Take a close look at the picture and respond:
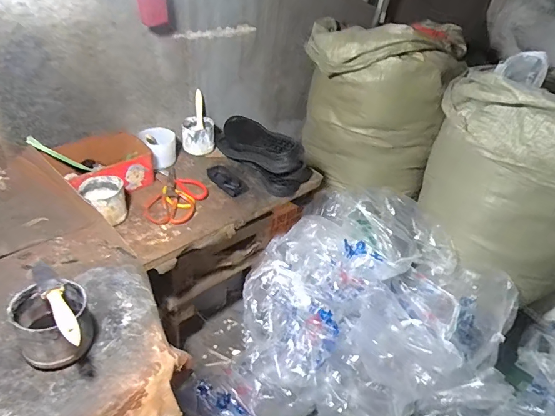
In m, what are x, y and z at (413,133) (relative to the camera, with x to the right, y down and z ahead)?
(0.392, -0.216, 1.140)

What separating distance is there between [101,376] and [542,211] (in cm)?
97.8

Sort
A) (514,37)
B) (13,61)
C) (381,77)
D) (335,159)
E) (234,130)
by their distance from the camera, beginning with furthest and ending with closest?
1. (514,37)
2. (335,159)
3. (234,130)
4. (381,77)
5. (13,61)

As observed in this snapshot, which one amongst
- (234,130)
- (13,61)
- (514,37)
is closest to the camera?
(13,61)

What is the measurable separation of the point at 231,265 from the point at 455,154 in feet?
2.232

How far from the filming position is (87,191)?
0.806m

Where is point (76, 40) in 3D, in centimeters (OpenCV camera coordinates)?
(-39.2, -32.6, 73.2)

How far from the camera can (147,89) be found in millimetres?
921

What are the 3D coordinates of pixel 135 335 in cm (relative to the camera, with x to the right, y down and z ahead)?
(-21.5, 19.2, 57.2)

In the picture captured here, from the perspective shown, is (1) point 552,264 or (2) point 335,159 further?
(2) point 335,159

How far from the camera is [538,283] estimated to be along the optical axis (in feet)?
3.633

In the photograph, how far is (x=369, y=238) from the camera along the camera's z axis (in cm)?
104.9

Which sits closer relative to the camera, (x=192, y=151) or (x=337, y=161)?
(x=192, y=151)

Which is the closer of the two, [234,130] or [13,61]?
[13,61]

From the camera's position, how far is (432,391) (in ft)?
3.314

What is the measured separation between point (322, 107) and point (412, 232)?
46.2cm

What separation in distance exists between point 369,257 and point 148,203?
0.576 metres

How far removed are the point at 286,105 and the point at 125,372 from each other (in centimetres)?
97.8

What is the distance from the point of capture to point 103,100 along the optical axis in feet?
2.827

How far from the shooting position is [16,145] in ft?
2.630

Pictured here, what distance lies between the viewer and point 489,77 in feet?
2.949

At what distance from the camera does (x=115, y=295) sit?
622mm

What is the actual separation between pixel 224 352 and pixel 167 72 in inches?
32.12
